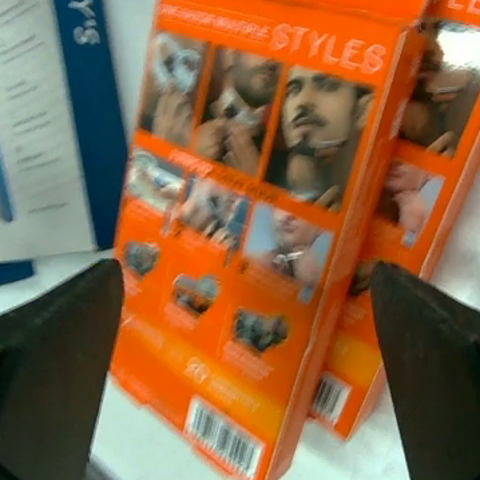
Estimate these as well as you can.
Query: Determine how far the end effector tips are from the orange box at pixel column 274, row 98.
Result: Distance from the claw tips to the orange box at pixel column 274, row 98 is estimated at 5.7 centimeters.
